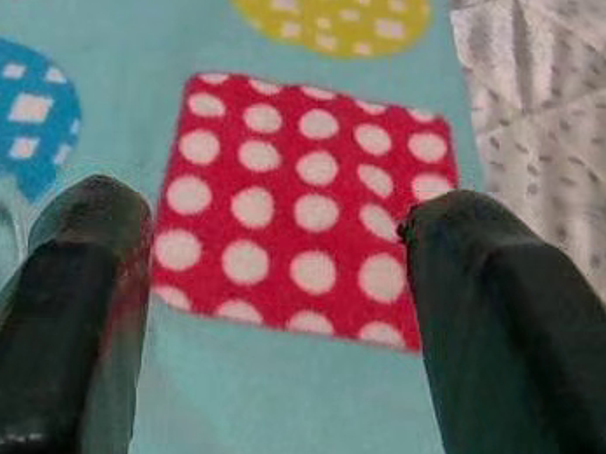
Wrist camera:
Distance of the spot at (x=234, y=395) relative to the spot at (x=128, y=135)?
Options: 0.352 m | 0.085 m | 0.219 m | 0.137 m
0.137 m
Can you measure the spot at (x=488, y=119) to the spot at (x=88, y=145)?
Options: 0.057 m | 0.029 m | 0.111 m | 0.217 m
0.217 m
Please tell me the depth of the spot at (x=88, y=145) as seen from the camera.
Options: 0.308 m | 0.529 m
0.308 m
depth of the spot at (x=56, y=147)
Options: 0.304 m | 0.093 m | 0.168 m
0.304 m
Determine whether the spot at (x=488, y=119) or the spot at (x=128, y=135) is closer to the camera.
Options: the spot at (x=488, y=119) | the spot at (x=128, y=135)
the spot at (x=128, y=135)
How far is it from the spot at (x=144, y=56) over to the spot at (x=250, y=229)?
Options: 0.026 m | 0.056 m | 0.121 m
0.121 m
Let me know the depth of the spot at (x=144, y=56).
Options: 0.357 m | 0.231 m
0.357 m
